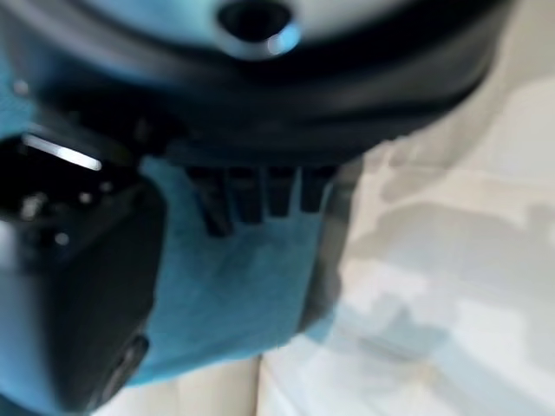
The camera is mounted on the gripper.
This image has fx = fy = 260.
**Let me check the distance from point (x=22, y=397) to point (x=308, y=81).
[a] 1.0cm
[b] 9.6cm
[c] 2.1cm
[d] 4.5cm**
b

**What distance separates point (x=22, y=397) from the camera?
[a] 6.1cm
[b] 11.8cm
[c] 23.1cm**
a

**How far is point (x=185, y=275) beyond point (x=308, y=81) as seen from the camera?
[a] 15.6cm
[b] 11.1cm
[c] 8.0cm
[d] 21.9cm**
b

